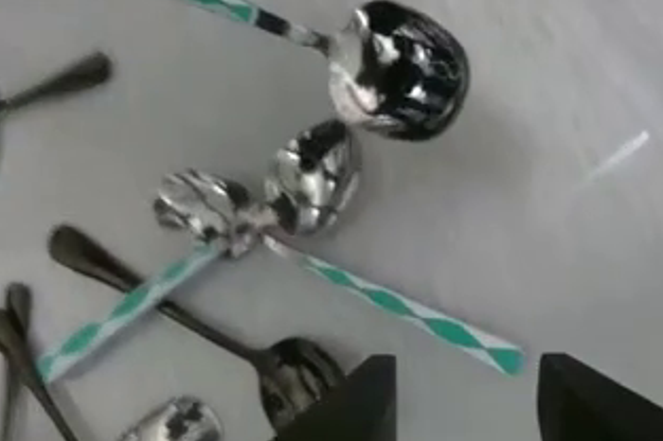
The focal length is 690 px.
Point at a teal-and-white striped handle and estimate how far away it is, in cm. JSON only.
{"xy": [488, 346], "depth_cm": 26.7}
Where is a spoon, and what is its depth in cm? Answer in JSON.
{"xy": [299, 372], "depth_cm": 27.6}
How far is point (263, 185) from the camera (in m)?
0.307
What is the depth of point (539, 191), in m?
0.265
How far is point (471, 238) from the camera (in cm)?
27.4
